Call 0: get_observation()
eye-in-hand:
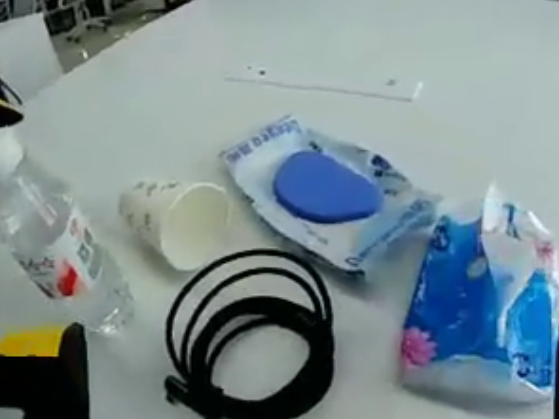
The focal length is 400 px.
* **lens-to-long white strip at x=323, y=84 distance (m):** 0.554
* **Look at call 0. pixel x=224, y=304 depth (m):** 0.322
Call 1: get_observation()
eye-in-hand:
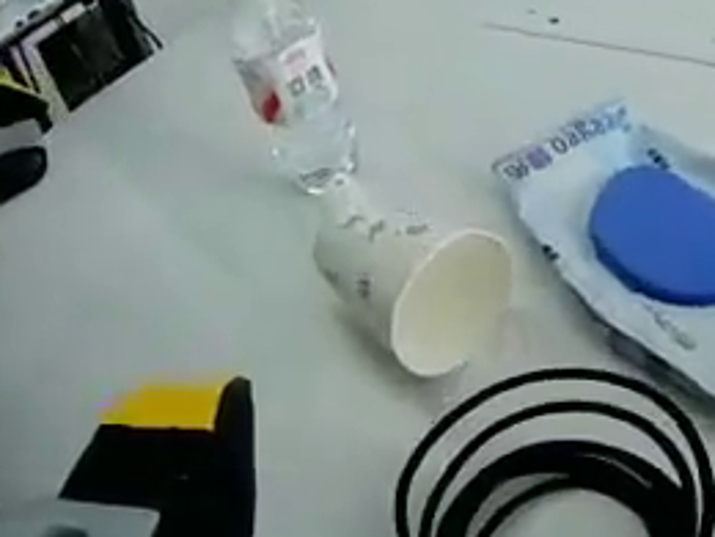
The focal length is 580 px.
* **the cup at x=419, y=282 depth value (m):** 0.255
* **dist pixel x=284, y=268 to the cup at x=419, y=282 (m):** 0.153
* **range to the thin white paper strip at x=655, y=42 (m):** 0.423
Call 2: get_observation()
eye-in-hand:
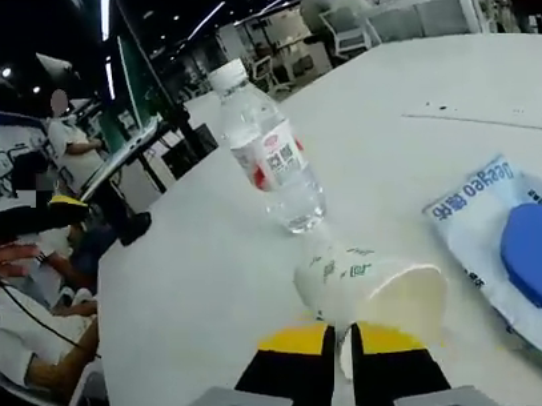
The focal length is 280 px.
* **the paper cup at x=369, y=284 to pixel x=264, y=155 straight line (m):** 0.156
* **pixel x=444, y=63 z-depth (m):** 0.512
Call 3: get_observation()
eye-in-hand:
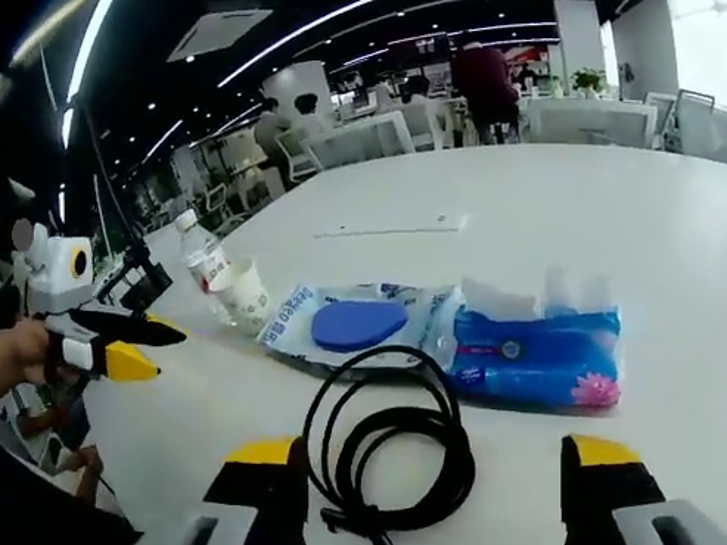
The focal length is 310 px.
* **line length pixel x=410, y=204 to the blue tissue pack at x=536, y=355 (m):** 0.472
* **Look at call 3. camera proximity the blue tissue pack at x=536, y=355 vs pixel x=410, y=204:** blue tissue pack at x=536, y=355
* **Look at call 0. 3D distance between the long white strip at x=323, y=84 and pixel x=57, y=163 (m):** 0.410
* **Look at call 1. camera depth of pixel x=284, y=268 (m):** 0.388
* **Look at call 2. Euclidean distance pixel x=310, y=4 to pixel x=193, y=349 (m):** 3.583
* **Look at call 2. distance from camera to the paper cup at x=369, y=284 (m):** 0.129
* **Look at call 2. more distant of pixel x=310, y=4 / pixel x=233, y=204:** pixel x=310, y=4
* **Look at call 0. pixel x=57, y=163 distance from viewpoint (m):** 0.527
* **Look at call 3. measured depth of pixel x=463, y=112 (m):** 2.871
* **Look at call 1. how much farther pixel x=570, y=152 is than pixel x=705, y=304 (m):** 0.087
